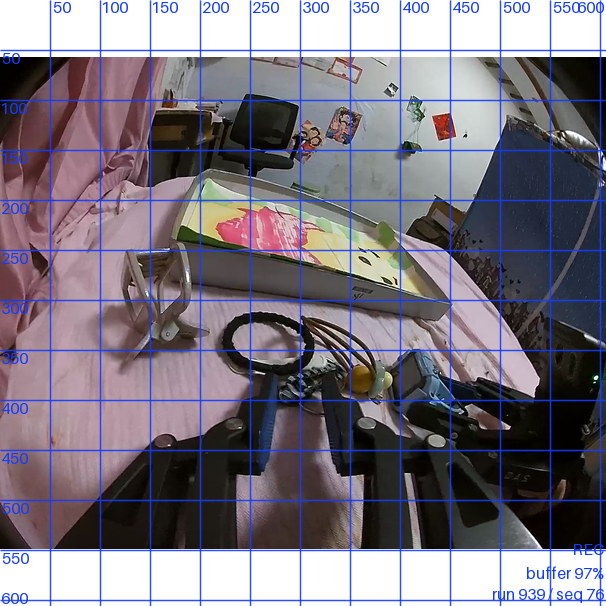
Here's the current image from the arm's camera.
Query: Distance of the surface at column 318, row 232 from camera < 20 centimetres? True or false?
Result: false
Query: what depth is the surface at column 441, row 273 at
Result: Roughly 49.8 centimetres from the viewpoint.
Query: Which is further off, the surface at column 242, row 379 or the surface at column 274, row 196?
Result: Looks like the surface at column 274, row 196.
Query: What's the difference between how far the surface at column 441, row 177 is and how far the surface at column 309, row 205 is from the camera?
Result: The gap is 161.5 centimetres.
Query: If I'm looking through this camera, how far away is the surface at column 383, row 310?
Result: I'd estimate 24.0 centimetres.
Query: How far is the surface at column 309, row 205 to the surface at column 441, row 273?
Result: Somewhere around 36.9 centimetres.
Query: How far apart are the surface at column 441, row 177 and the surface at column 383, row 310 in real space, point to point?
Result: Around 291.4 centimetres.
